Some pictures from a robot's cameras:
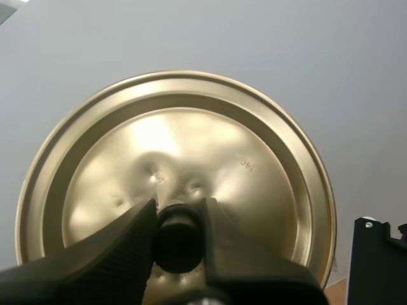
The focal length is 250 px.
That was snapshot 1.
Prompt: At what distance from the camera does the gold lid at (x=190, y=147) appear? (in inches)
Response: 5.9 inches

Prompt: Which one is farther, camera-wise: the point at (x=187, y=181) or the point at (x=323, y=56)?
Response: the point at (x=323, y=56)

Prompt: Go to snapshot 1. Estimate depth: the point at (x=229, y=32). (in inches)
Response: 13.9 inches

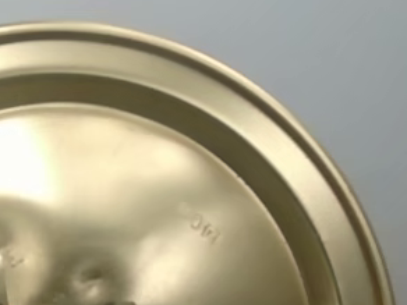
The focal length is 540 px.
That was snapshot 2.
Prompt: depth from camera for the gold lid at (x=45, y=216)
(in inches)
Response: 5.6 inches

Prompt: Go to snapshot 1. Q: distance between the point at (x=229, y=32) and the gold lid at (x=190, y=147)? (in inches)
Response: 10.6 inches

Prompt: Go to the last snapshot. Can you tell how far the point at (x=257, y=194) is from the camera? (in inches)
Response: 6.3 inches

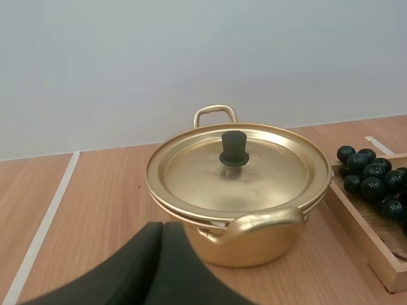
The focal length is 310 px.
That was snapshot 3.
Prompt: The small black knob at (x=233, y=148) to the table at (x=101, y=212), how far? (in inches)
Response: 7.2 inches

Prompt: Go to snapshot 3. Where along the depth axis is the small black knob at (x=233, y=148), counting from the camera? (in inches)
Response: 10.8 inches

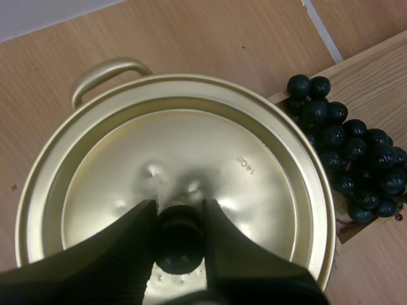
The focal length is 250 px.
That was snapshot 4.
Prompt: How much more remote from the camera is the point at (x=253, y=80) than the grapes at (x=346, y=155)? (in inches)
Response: 1.7 inches

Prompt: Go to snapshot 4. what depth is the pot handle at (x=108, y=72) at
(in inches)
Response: 5.3 inches

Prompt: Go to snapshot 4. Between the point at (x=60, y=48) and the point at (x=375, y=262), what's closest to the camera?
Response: the point at (x=60, y=48)

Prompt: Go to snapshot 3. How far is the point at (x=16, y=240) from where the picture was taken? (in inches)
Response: 12.7 inches

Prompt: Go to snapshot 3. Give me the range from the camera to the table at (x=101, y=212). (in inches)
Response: 13.9 inches

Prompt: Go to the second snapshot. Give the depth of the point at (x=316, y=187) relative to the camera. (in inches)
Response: 6.2 inches

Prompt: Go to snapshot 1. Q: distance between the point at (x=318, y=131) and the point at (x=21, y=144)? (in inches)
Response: 19.0 inches

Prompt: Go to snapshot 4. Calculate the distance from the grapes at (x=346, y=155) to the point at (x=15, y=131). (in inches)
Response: 11.1 inches

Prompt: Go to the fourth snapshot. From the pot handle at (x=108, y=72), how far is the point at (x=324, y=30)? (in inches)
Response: 10.1 inches

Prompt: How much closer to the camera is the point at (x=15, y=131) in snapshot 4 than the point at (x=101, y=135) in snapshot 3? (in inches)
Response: 11.0 inches

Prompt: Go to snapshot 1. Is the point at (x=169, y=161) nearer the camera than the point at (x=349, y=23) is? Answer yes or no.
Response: yes

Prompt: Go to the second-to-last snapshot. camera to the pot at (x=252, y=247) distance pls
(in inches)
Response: 9.5 inches

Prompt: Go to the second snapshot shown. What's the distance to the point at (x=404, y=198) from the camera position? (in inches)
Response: 18.9 inches

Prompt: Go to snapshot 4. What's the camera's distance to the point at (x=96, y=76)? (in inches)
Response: 5.2 inches

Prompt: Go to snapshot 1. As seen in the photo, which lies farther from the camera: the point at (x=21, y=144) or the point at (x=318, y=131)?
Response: the point at (x=318, y=131)

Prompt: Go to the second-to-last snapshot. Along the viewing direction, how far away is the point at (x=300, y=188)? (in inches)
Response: 10.1 inches

